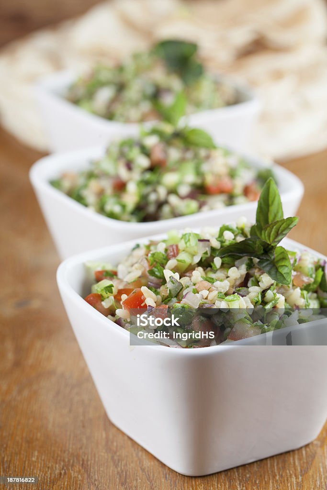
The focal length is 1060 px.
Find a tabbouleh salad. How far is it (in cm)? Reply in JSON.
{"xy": [164, 175], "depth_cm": 48.0}
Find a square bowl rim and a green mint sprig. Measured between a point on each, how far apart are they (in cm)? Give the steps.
Square bowl rim: at (143, 225), depth ≈ 44.9 cm
Green mint sprig: at (267, 237), depth ≈ 38.3 cm
Gap across the image ≈ 4.7 cm
Depth gap = 44.9 - 38.3 = 6.6 cm
Total distance = √(gap across the image² + depth gap²) = √(4.7² + 6.6²) = 8.1 cm
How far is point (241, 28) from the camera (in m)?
0.681
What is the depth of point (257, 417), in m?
0.373
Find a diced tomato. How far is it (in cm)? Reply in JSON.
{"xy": [243, 331], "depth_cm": 36.3}
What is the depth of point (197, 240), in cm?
39.1
